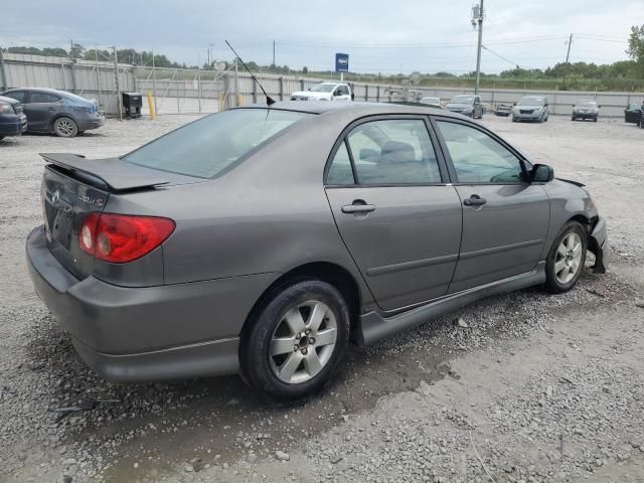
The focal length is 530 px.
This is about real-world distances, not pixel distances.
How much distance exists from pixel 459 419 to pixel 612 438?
772 mm

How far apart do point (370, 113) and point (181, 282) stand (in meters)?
1.64

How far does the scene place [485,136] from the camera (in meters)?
4.00

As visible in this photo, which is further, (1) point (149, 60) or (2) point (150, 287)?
(1) point (149, 60)

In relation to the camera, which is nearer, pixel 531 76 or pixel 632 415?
pixel 632 415

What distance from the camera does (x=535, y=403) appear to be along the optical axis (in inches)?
120

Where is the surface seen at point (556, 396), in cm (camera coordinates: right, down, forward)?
(137, 91, 312)

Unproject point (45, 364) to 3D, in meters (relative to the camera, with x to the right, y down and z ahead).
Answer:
(-1.66, 0.74, 3.21)

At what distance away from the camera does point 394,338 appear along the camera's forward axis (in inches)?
150

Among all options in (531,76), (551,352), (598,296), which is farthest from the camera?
(531,76)

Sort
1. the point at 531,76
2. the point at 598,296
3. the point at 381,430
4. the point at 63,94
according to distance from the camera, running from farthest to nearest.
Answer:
the point at 531,76 > the point at 63,94 > the point at 598,296 > the point at 381,430

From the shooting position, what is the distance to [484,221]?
3648mm

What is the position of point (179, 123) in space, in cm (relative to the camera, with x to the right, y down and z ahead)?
(-618, -514, 2319)

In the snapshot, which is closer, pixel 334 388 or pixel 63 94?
pixel 334 388

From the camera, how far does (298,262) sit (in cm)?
271

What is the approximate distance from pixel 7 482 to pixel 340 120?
2430 mm

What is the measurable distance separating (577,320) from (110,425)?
3461 mm

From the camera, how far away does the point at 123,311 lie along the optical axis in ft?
7.55

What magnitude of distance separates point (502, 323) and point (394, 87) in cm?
5041

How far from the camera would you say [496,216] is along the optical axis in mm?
3738

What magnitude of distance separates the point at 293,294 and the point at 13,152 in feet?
38.7

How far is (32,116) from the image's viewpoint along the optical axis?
15.4 meters

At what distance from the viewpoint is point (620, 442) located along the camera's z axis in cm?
273
